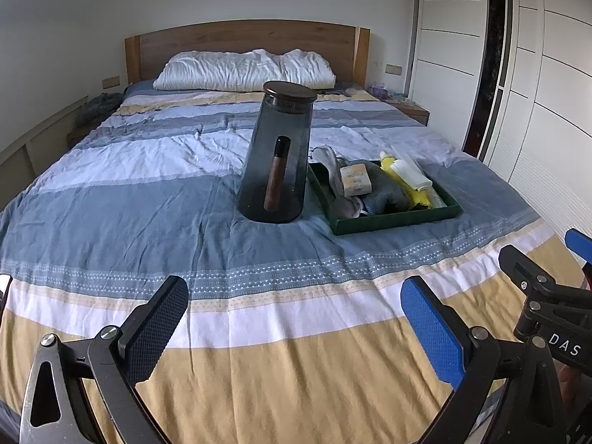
depth reading for the jug (metres) = 0.36
farther object (the matt brown lid | the pillow) = pillow
max dimension of the jug (metres) = 0.24
range to the wooden-looking handle (metres) = 0.37
the jug_width (metres) = 0.10
the bed cover camera depth (metres) = 0.44
